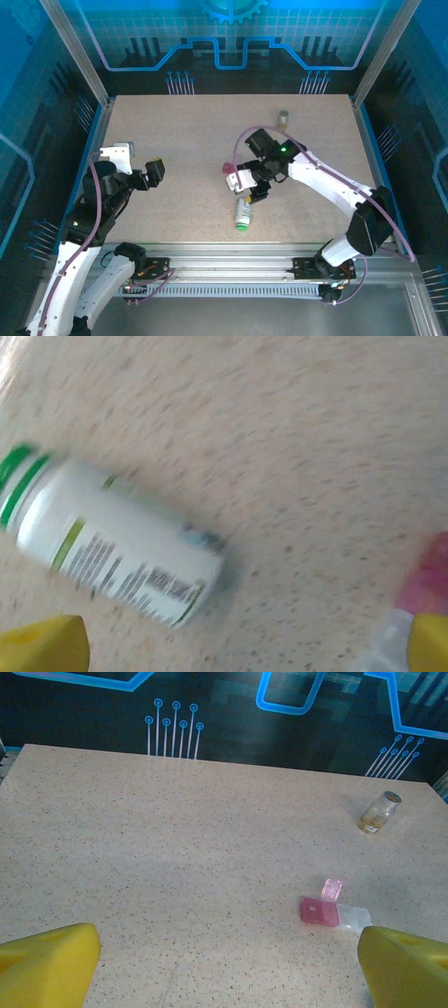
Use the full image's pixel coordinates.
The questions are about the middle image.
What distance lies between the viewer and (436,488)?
26.8 cm

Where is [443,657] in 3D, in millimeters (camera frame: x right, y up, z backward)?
(40, -28, -78)

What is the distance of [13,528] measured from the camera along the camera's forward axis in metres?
0.189

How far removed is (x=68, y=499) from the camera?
0.610ft

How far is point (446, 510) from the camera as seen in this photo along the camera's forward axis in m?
0.270

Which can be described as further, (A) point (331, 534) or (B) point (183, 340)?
(A) point (331, 534)

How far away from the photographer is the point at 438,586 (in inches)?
9.73

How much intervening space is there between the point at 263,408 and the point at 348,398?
54 millimetres

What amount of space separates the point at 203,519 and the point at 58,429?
9.0 centimetres

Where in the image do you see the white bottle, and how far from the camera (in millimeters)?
(100,554), 188 millimeters

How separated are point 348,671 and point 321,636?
2.9cm

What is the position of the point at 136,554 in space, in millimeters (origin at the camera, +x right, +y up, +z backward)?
(-38, -22, -190)

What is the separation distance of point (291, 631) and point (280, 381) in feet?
0.478

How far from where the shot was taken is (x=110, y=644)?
23.6 centimetres

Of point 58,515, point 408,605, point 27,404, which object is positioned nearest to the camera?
point 58,515

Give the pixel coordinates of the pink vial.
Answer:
(439,583)

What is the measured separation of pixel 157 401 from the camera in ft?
0.763

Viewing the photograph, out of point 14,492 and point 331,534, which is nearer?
point 14,492

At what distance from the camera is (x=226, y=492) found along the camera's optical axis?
243mm
